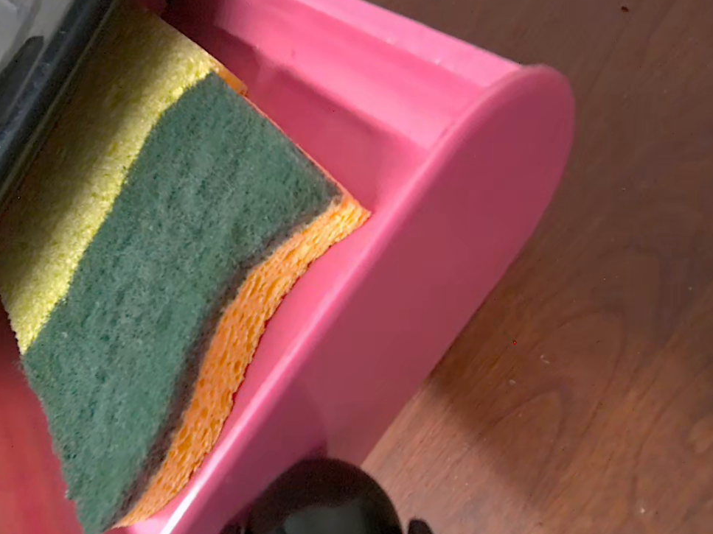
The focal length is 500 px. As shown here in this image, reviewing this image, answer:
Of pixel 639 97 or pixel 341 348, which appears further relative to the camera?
pixel 639 97

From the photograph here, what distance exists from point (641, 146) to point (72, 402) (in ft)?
0.760

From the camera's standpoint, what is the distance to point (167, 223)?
5.41 inches

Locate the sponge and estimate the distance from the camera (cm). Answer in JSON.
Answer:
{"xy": [164, 264], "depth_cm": 13.4}

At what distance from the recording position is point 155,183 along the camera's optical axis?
5.63 inches

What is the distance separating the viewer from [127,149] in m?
0.152

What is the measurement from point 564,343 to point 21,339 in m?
0.202

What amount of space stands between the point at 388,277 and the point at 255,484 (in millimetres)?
43

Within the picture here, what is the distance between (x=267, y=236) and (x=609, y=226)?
0.155 meters

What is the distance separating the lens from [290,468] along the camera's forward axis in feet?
0.305

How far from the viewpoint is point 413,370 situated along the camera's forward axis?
0.357 feet

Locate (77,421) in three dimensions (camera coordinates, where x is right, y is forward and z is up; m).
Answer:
(-0.080, 0.136, -0.041)

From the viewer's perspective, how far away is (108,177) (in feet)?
0.505

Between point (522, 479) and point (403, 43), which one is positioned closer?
point (403, 43)

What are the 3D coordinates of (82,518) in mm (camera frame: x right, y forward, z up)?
(-72, 125, -61)

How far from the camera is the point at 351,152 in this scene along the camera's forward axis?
13.7cm

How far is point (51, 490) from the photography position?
0.500 ft

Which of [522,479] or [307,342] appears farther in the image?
[522,479]
